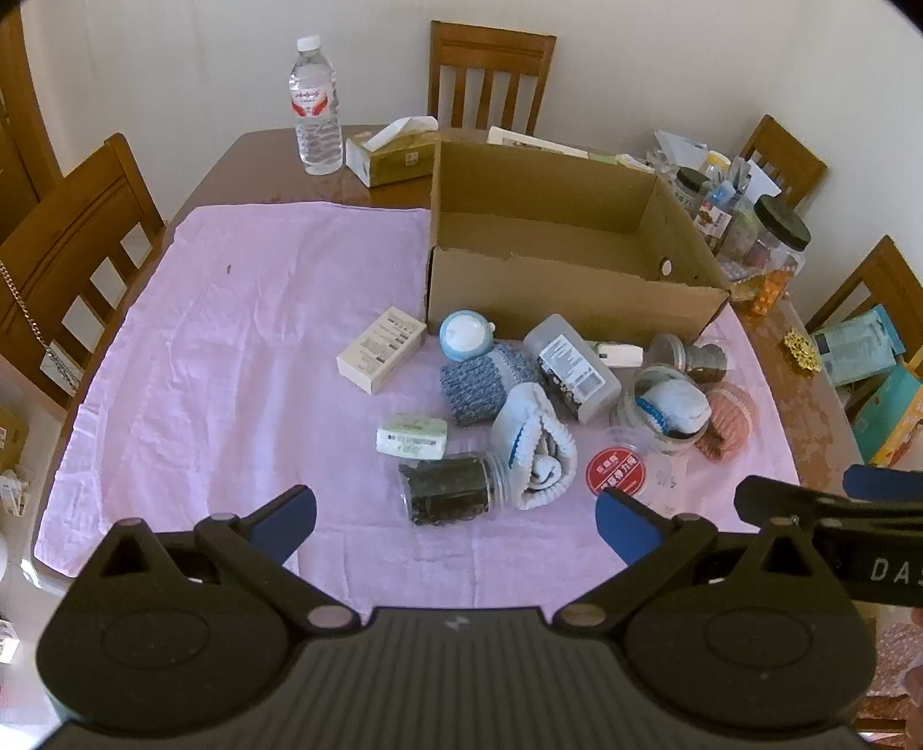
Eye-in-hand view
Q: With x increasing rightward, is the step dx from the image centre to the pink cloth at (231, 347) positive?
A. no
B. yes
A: A
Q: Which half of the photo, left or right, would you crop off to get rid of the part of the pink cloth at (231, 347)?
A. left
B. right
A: A
